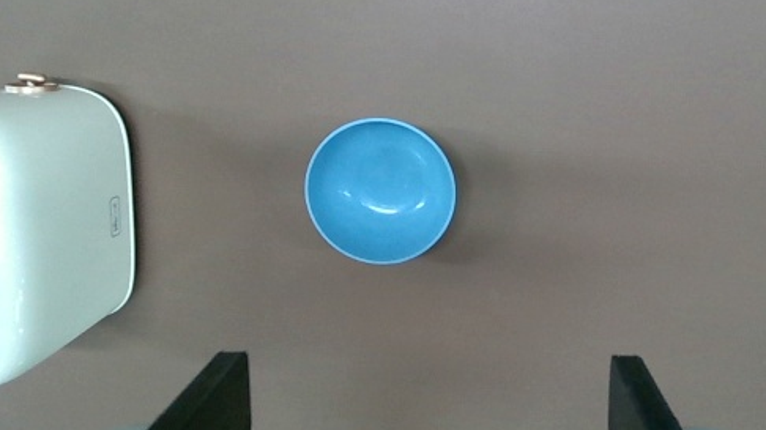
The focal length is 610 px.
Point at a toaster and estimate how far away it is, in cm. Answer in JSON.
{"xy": [48, 205], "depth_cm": 48.1}
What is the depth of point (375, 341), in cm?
62.6
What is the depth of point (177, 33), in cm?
57.4
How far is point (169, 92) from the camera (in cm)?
58.5
